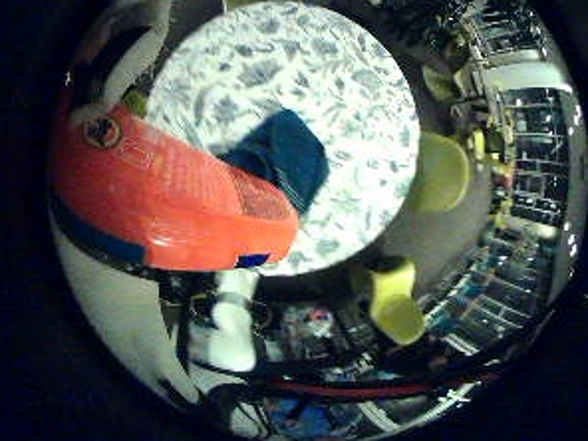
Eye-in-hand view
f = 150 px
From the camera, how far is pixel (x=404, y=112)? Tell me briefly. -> I'd say 35 centimetres.
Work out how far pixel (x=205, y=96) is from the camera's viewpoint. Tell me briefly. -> Roughly 27 centimetres from the viewpoint.
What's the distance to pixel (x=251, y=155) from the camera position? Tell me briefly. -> Roughly 29 centimetres.
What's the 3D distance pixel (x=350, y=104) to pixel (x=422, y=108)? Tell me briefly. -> About 181 centimetres apart.
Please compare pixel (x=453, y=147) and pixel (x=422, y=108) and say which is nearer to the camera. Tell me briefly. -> Pixel (x=453, y=147), I think.
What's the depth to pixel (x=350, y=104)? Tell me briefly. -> Maybe 33 centimetres.
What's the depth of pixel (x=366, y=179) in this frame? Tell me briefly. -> 42 centimetres.
